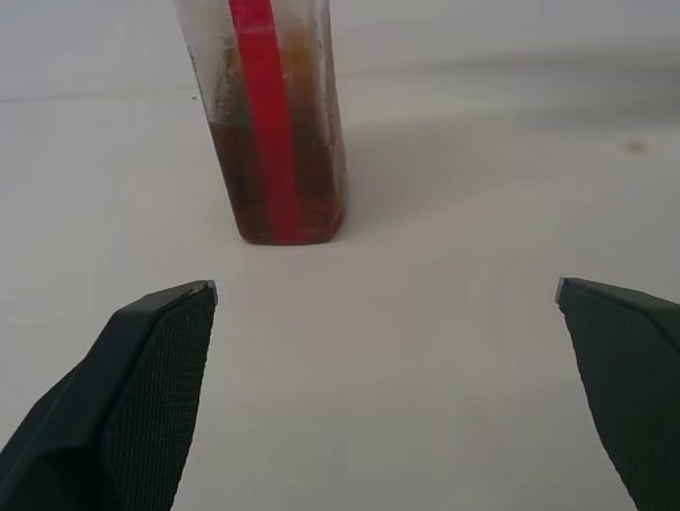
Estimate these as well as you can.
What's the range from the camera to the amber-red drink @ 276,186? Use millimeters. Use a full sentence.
The camera sees the amber-red drink @ 276,186 at a depth of 194 mm.
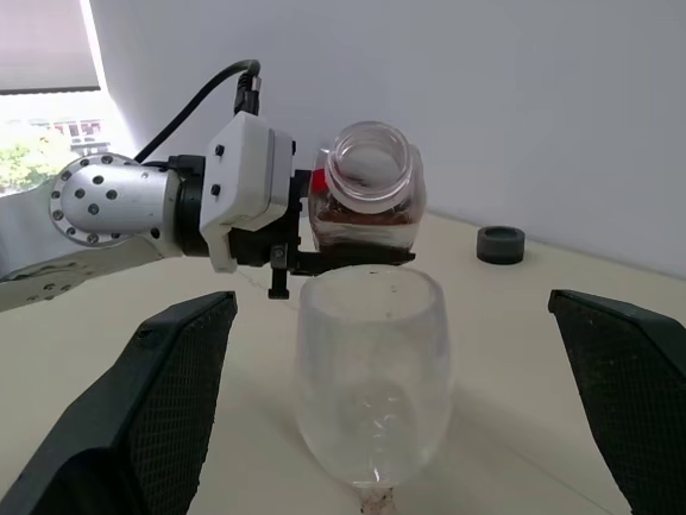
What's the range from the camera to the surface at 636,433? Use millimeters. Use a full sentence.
The camera sees the surface at 636,433 at a depth of 73 mm.
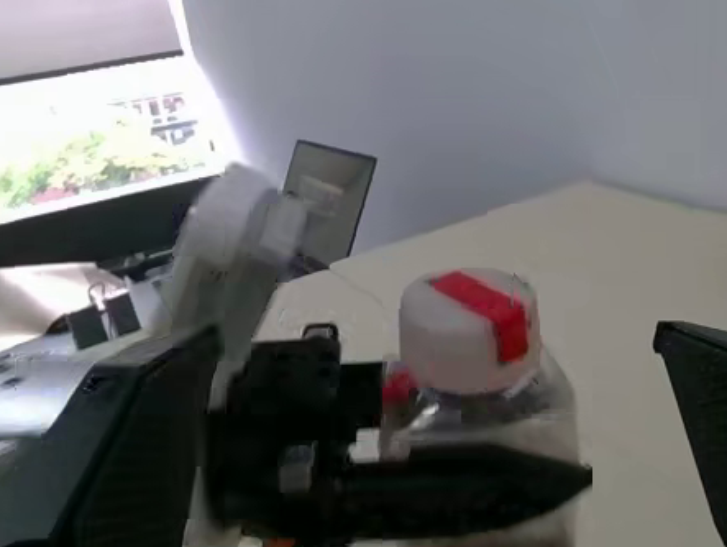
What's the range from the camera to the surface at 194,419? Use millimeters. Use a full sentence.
The camera sees the surface at 194,419 at a depth of 90 mm.
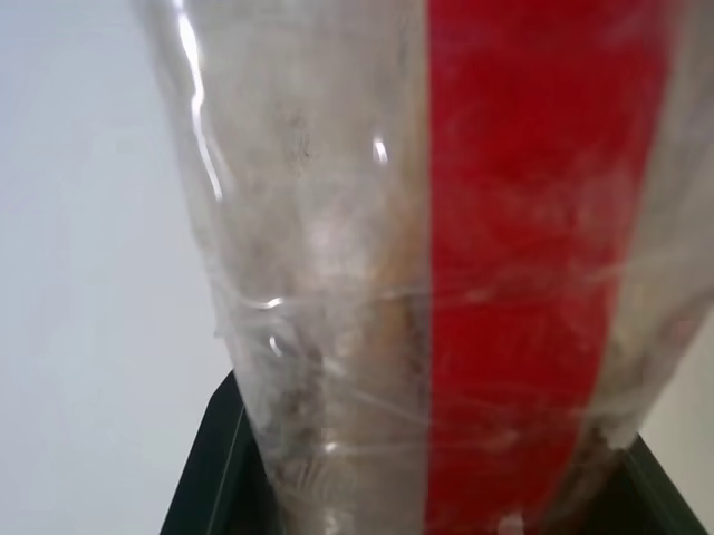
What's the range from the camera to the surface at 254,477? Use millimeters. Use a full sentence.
The camera sees the surface at 254,477 at a depth of 66 mm.
